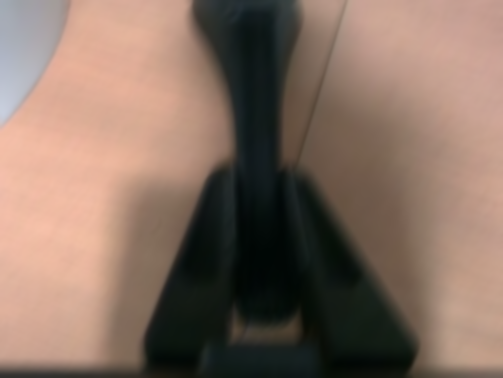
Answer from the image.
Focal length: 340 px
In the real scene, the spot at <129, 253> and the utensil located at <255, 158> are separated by 5 centimetres, point to point.
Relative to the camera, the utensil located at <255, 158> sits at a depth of 11 centimetres.
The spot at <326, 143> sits 13 centimetres from the camera.
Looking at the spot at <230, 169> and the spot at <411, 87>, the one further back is the spot at <411, 87>.
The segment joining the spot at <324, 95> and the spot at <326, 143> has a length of 2 centimetres.
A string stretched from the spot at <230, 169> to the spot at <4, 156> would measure 8 centimetres.
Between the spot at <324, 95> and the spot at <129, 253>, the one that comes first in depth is the spot at <129, 253>.
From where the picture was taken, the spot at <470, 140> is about 13 centimetres away.
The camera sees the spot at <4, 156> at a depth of 12 centimetres.
